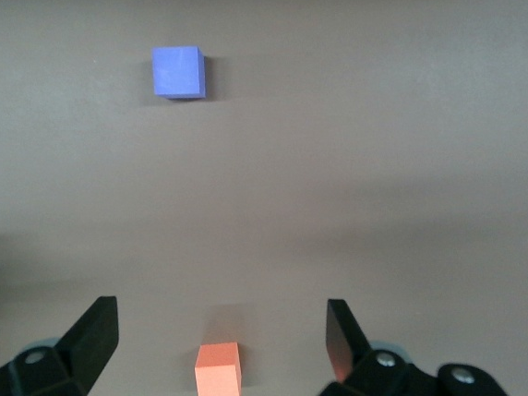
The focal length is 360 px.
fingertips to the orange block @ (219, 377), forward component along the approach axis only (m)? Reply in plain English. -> The approach-axis offset between the TCP and the orange block @ (219, 377) is 0.329 m.
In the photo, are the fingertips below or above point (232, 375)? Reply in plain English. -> The fingertips appear above point (232, 375) in the photo.
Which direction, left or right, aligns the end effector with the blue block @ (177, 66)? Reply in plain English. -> The blue block @ (177, 66) lies to the gripper's left.
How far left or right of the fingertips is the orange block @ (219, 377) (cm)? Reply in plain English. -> Taken left-right from the claw, the orange block @ (219, 377) is located 3.0 cm to the left.
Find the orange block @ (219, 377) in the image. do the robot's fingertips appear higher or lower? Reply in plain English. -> In the image, the robot's fingertips appear higher than the orange block @ (219, 377).
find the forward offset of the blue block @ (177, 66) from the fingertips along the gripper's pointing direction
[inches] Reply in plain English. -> For the fingertips to be even with the blue block @ (177, 66), the arm must advance 12.6 in.
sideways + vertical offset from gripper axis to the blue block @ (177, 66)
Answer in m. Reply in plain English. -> The in-plane displacement from the gripper axis to the blue block @ (177, 66) amounts to 0.078 m to the left and 0.166 m up.
